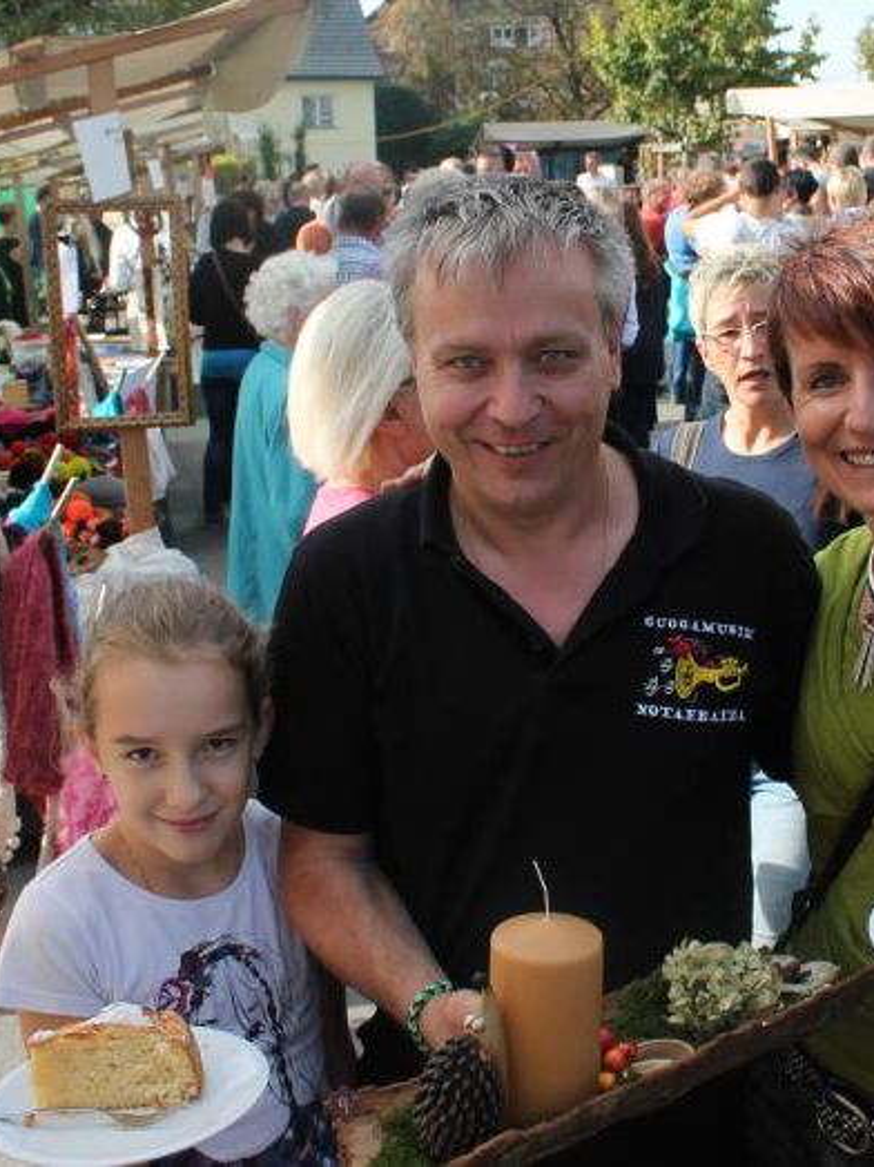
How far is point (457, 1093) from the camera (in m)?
1.665
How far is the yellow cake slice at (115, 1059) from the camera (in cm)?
180.0
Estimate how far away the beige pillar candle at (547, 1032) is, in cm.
172.1
